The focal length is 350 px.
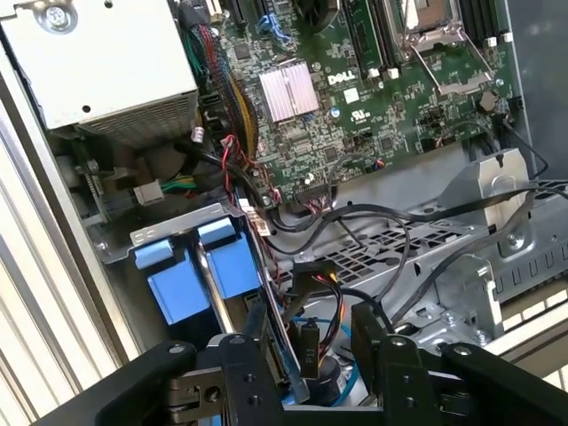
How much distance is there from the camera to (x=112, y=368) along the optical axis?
0.32 metres

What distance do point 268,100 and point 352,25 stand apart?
104 millimetres

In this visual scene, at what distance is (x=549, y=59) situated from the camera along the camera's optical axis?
33.4 centimetres

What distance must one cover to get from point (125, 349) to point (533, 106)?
0.43 m

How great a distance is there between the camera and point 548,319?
0.717 feet

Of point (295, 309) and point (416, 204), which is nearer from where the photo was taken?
point (295, 309)

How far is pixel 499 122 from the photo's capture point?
370mm

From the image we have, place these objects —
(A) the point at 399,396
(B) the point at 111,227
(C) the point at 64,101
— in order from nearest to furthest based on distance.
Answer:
(A) the point at 399,396
(C) the point at 64,101
(B) the point at 111,227

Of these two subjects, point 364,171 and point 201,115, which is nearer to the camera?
point 201,115

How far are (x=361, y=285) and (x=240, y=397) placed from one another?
0.632 ft

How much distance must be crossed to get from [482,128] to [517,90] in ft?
0.19

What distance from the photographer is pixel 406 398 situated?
0.08m

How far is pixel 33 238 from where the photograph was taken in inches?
11.46

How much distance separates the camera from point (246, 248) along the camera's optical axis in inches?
6.87

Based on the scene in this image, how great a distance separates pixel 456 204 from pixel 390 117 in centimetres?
10.4

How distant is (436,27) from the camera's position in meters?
0.34

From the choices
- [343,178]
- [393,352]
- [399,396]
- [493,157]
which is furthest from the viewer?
[343,178]

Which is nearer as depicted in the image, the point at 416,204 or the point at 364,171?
the point at 364,171

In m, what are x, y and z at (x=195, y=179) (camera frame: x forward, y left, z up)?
(0.244, 0.062, 0.026)

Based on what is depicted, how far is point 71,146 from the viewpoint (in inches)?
6.37

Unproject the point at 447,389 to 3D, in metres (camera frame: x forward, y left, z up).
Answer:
(0.100, -0.047, -0.049)

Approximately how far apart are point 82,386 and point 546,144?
1.700ft

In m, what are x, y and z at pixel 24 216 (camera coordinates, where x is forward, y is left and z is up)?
(0.288, 0.216, 0.000)
